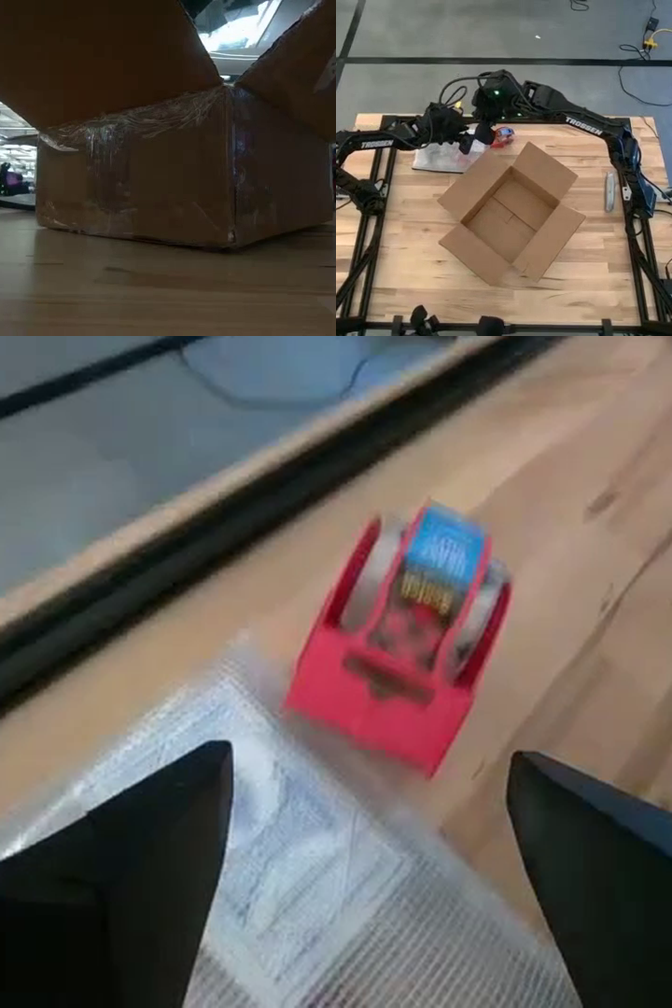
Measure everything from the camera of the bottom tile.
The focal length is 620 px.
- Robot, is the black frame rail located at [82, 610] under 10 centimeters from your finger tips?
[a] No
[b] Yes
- [a]
